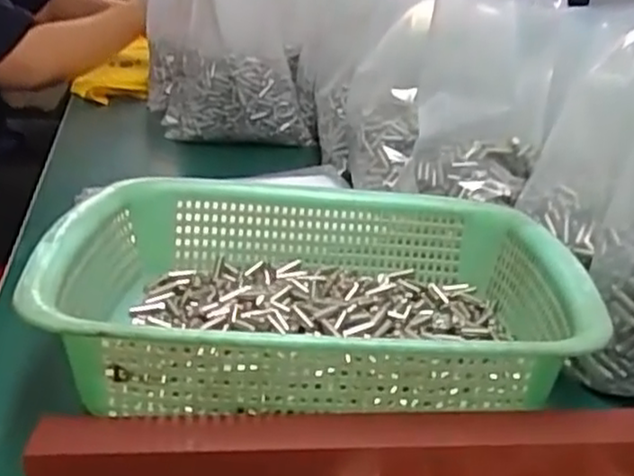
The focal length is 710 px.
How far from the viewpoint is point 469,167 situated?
569 mm

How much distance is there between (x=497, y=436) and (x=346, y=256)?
0.753ft

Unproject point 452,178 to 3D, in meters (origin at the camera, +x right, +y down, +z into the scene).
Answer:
(0.111, -0.048, 0.570)

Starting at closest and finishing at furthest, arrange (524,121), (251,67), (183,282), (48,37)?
(183,282) < (524,121) < (251,67) < (48,37)

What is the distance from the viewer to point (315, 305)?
416 millimetres

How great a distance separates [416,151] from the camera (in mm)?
602

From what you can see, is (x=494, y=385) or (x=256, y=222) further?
(x=256, y=222)

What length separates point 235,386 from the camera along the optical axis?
34.3cm

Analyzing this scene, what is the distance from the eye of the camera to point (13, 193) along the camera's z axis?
4.522 ft

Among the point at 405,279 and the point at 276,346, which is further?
the point at 405,279

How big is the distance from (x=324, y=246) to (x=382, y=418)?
0.21 meters

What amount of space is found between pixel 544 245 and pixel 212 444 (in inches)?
9.88

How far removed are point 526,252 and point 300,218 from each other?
16.3cm

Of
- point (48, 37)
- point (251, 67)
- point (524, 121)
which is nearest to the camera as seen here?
point (524, 121)

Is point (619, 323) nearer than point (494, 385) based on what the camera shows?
No

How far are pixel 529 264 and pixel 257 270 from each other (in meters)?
0.19

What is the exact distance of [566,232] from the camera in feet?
1.58

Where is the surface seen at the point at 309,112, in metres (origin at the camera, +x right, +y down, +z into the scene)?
(-0.008, -0.161, 0.915)

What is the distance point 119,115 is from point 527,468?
86.7 centimetres

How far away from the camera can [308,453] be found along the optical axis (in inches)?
12.47

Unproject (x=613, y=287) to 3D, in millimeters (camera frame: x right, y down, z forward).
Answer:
(173, 29, 400)

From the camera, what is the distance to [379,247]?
528 millimetres

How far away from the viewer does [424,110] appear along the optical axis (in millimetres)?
611
